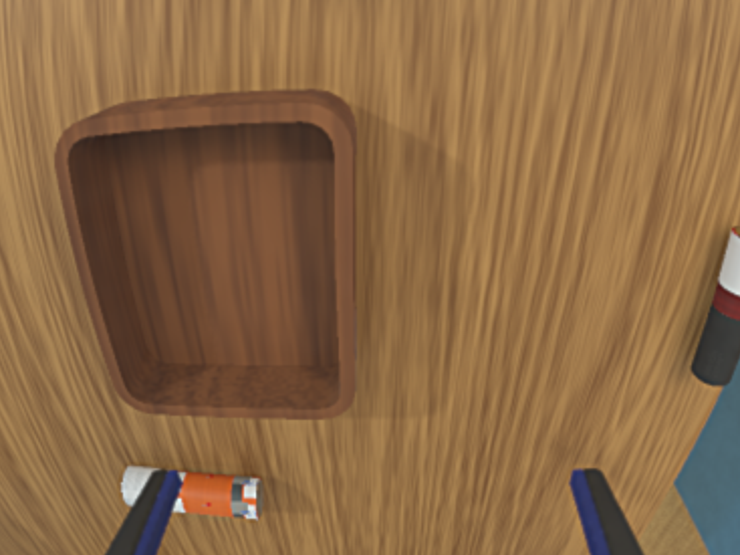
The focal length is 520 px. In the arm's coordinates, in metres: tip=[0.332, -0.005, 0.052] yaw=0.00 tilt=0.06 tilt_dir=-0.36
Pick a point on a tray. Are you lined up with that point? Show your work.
Tray: pixel (218, 251)
Going straight down, the gripper lands at: (369, 274)
Error right in the picture ~ -0.053 m
Error up in the picture ~ 0.014 m
Picture right, in the arm's axes = (cos(yaw), sin(yaw)) = (cos(0.00), sin(0.00)) = (1.000, 0.000)
Picture up, in the arm's axes = (-sin(yaw), cos(yaw)) = (0.000, 1.000)
Move = error right * picture right + error up * picture up = -0.053 * (1.000, 0.000) + 0.014 * (0.000, 1.000) = (-0.053, 0.014) m
Target = tip + move = (0.332, -0.005) + (-0.053, 0.014) = (0.279, 0.009) m
Distance to move = sqrt((-0.053)**2 + 0.014**2) = 0.055 m
Lined up (within 0.02 m)? 0.055 >= 0.02, so no
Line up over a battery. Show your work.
Battery: pixel (204, 493)
Going straight down, the gripper lands at: (369, 274)
Error right in the picture ~ -0.087 m
Error up in the picture ~ -0.102 m
Picture right, in the arm's axes = (cos(yaw), sin(yaw)) = (cos(0.00), sin(0.00)) = (1.000, 0.000)
Picture up, in the arm's axes = (-sin(yaw), cos(yaw)) = (0.000, 1.000)
Move = error right * picture right + error up * picture up = -0.087 * (1.000, 0.000) + (-0.102) * (0.000, 1.000) = (-0.087, -0.102) m
Target = tip + move = (0.332, -0.005) + (-0.087, -0.102) = (0.245, -0.107) m
Distance to move = sqrt((-0.087)**2 + (-0.102)**2) = 0.134 m
Lined up before moving (within 0.02 m)? 0.134 >= 0.02, so no
